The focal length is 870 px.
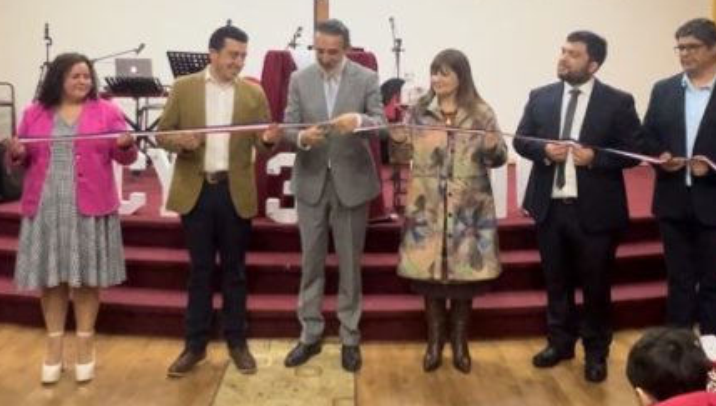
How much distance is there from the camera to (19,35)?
905cm

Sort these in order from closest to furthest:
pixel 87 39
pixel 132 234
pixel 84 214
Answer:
1. pixel 84 214
2. pixel 132 234
3. pixel 87 39

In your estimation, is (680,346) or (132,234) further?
(132,234)

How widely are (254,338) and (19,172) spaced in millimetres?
2758

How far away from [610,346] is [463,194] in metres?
1.11

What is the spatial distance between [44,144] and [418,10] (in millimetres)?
5777

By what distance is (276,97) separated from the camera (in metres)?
5.27

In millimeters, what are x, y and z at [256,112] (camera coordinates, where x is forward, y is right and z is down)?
(4072, -474, -429)

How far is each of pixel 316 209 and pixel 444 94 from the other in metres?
0.82

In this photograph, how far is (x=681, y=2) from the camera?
8.96 meters

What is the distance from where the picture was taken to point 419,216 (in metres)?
4.20

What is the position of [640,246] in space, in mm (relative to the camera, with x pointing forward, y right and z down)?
(5545, 1776, 259)

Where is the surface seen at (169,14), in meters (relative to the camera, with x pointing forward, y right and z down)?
(9.01, -1.97, -1.99)

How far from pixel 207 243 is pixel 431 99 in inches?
49.4

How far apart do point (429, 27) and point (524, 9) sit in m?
0.99

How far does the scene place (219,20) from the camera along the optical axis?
29.6ft

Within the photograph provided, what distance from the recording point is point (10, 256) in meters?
5.44

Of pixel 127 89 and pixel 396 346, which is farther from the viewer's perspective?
pixel 127 89

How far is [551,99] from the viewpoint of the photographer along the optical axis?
4172 mm

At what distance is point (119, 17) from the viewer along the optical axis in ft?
29.6

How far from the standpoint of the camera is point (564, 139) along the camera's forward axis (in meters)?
4.12

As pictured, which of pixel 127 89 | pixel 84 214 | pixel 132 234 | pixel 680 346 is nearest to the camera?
pixel 680 346

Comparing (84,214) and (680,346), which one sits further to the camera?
(84,214)
